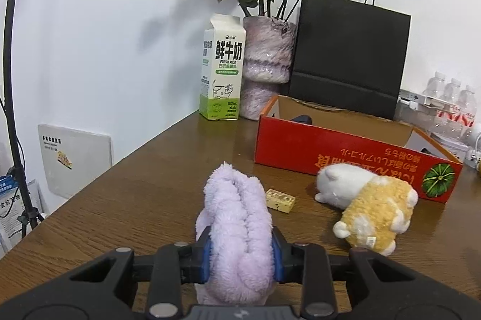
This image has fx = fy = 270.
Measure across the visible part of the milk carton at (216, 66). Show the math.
Actual size ≈ 8.8 cm
Edge pixels: (201, 65), (242, 69)
Size in the image = √((242 − 201)² + (69 − 65)²) = 41 px
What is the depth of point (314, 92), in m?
0.562
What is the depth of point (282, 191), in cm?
31.9
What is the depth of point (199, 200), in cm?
28.0
